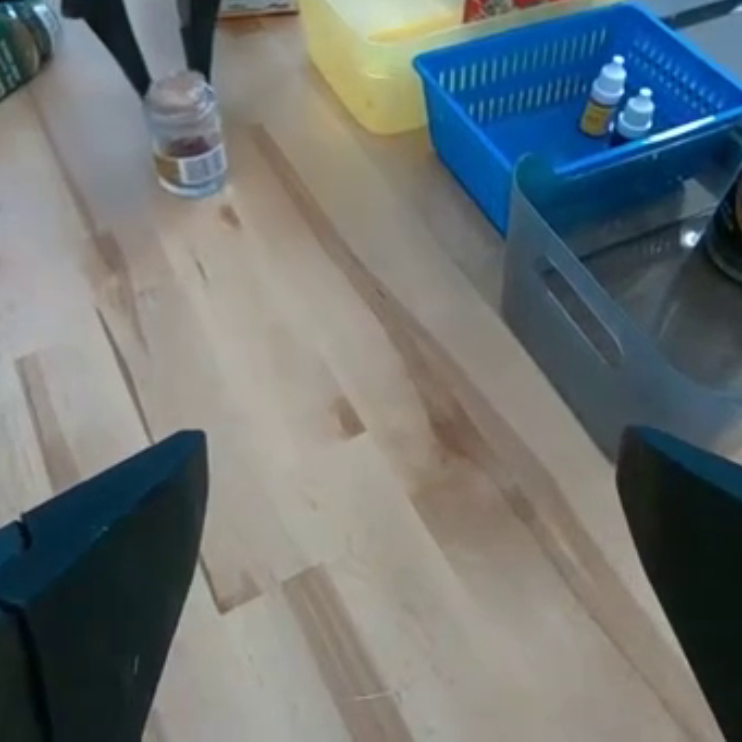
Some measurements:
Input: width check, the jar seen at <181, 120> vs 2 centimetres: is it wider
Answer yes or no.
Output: yes
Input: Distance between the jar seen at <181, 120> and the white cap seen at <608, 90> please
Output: 24.0 centimetres
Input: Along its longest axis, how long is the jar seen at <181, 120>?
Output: 6.5 centimetres
